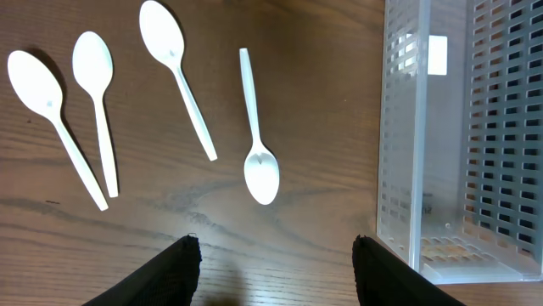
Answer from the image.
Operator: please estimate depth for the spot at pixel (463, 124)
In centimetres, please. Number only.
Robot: 32.0
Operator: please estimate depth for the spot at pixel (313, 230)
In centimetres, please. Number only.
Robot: 31.4
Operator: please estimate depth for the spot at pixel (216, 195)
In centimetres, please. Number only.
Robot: 29.9
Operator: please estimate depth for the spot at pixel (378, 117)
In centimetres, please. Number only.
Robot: 31.8
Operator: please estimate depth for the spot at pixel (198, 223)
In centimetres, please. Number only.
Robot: 29.8
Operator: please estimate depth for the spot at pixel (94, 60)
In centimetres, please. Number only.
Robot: 27.4
